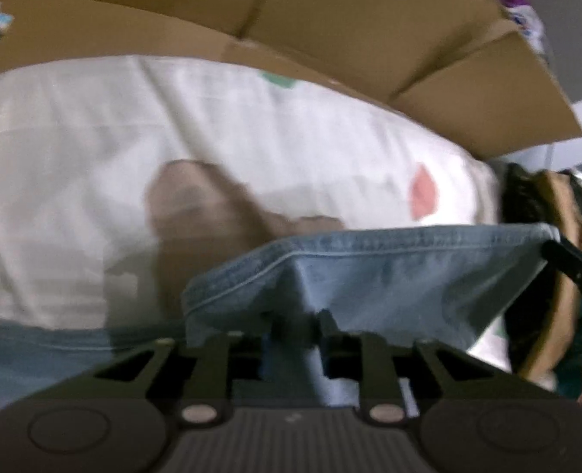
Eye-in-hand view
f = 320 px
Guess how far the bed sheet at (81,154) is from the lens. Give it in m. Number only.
0.176
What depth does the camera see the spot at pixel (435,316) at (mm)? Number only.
179
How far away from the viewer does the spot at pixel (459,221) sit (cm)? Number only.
36.6
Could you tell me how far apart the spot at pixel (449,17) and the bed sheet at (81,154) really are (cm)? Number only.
38.5
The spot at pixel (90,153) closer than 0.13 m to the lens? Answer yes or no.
No.
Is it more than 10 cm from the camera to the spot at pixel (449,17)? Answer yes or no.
Yes.
